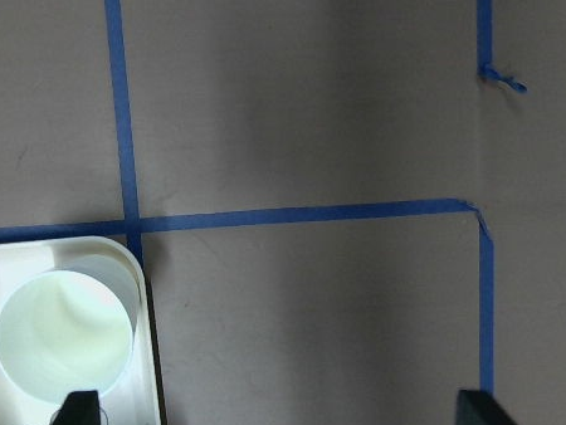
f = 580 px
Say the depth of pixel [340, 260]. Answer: around 40.4 centimetres
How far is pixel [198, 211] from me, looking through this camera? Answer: around 39.0 centimetres
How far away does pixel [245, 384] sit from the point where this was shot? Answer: around 41.4 centimetres
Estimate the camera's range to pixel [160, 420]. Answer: around 41.0 centimetres
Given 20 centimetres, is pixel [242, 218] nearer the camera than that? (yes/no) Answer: no
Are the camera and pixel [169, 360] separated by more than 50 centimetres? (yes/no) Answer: no
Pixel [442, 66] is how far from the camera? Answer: around 38.7 centimetres
